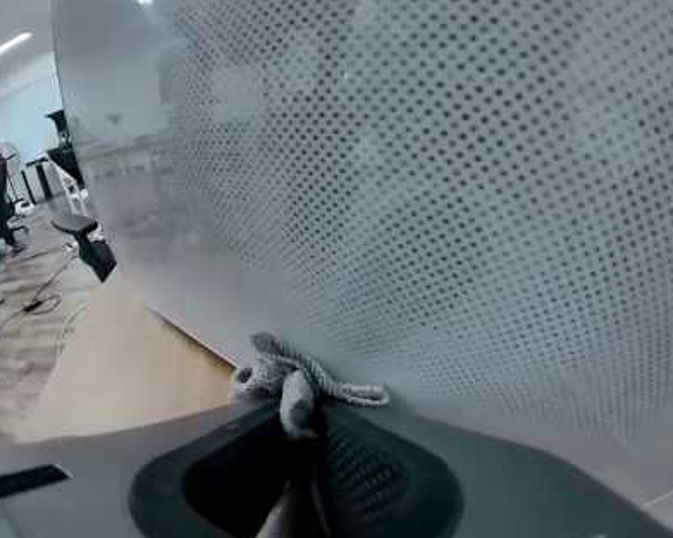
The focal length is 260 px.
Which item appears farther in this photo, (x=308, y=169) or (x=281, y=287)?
(x=281, y=287)

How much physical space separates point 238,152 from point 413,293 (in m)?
0.084

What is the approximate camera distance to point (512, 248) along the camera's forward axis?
0.069 metres

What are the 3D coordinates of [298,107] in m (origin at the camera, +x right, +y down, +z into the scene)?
(-0.011, -0.052, 0.075)

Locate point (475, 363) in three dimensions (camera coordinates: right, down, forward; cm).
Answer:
(5.2, 3.5, 8.9)

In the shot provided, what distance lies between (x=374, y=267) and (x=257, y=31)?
0.091 meters

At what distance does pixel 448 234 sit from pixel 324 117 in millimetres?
52

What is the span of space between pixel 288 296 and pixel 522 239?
8.6 cm

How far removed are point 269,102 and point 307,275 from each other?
0.213ft

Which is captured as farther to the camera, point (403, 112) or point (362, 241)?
point (362, 241)

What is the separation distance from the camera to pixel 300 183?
87 millimetres

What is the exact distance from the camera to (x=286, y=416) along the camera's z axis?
89 mm

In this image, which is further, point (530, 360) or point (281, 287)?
point (281, 287)

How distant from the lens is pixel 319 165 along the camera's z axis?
8.2cm

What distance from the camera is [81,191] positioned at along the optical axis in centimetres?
156.2

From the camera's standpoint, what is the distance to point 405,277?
0.087m

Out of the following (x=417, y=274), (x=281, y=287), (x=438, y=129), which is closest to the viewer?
(x=438, y=129)

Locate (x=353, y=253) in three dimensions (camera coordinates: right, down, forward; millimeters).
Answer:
(6, -5, 91)

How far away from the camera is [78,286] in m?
1.327

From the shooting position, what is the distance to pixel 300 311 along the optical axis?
0.109 meters

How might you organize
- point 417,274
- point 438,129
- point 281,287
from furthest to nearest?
point 281,287
point 417,274
point 438,129

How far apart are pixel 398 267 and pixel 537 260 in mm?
42

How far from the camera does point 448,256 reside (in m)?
0.078
